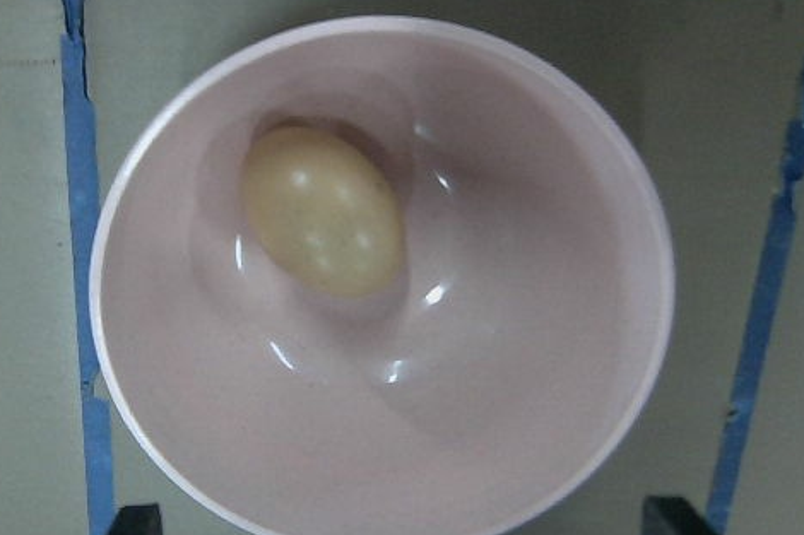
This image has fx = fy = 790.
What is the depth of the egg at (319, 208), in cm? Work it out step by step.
Physical size: about 5.7 cm
Opposite edges: (254, 144), (391, 280)
Size in the image = sqrt((391 - 254)^2 + (280 - 144)^2) = 193 px
Depth = focal length * physical size / size in the image = 790 * 5.7 / 193 = 23.3 cm
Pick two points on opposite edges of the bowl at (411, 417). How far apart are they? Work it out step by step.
Physical size: about 15.1 cm
Opposite edges: (91, 288), (673, 288)
Size in the image = 673 - 91 = 582 px
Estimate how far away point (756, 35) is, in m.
0.245
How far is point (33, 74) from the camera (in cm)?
24.2
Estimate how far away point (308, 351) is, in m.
0.261
